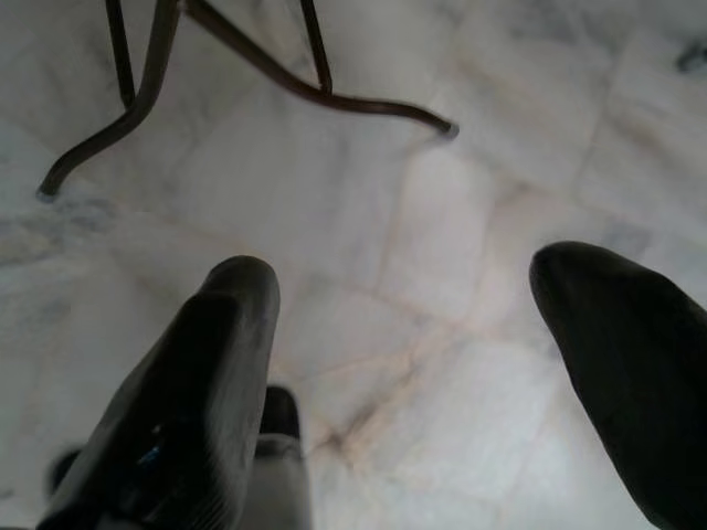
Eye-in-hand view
Q1. how far away is the spot at pixel [658, 20] from the camera in this shot
A: 298 millimeters
B: 497 millimeters
C: 829 millimeters
D: 179 millimeters
A1. C

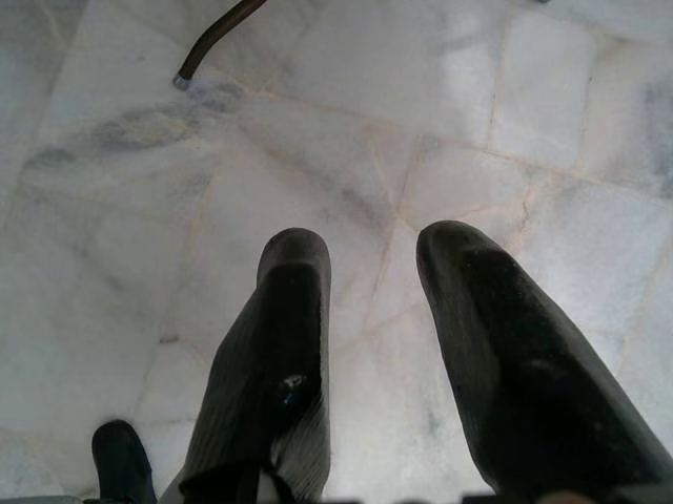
Q2. how far away is the spot at pixel [583, 306] from the camera in this shot
A: 656 millimeters
B: 1386 millimeters
A2. A

